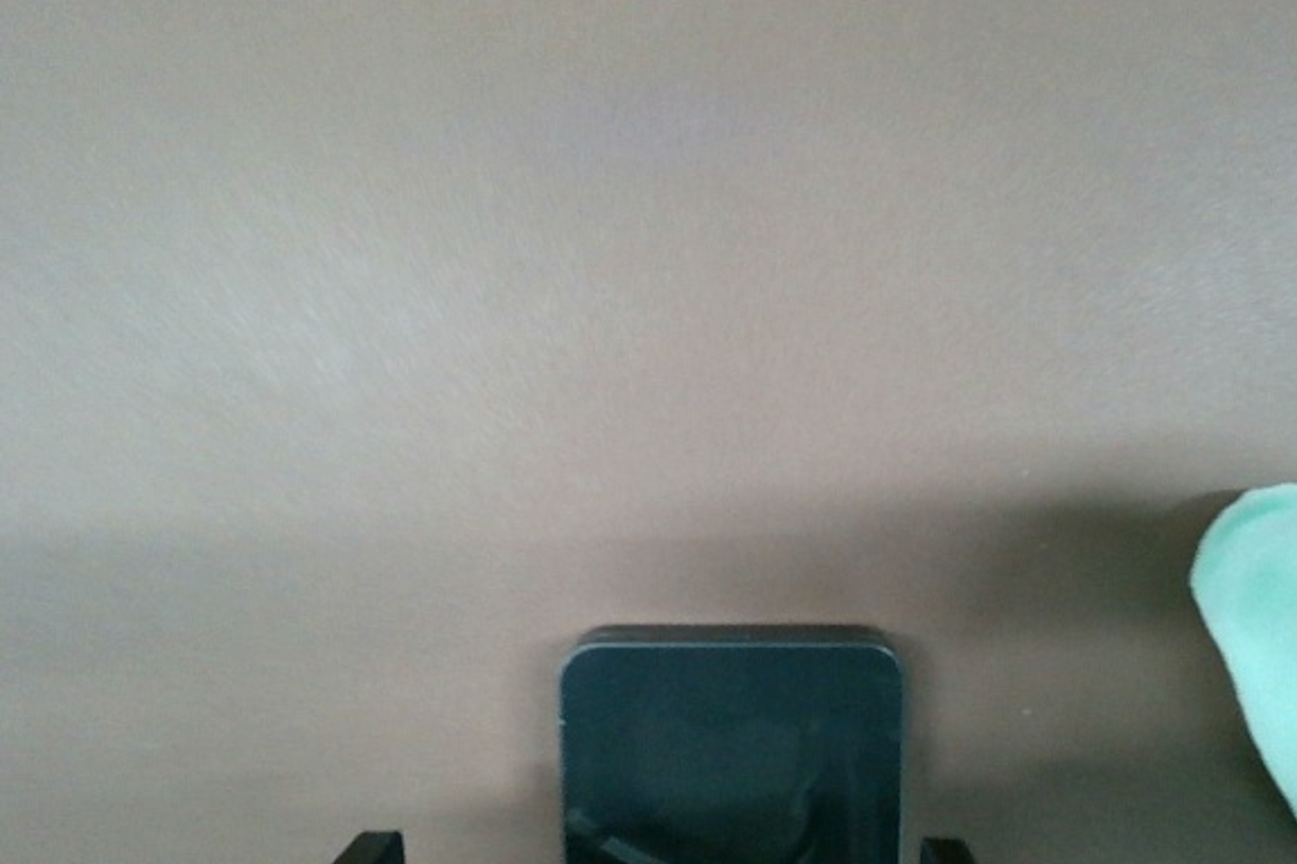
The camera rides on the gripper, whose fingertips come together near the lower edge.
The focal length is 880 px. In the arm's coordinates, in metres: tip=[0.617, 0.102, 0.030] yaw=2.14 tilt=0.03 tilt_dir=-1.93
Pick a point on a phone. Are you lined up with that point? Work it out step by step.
Phone: at (729, 813)
Where the gripper would land: (677, 808)
Offset right in the image ≈ 0.011 m
Offset up in the image ≈ -0.001 m
Image right, in the arm's axes = (cos(yaw), sin(yaw)) = (cos(2.14), sin(2.14)) = (-0.539, 0.842)
Image up, in the arm's axes = (-sin(yaw), cos(yaw)) = (-0.842, -0.539)
Move = offset right * image right + offset up * image up = 0.011 * (-0.539, 0.842) + (-0.001) * (-0.842, -0.539) = (-0.005, 0.010) m
Goal = tip + move = (0.617, 0.102) + (-0.005, 0.010) = (0.612, 0.112) m
Length of the move = sqrt((-0.005)^2 + 0.010^2) = 0.011 m
Lined up (within 0.02 m)? 0.011 < 0.02, so yes
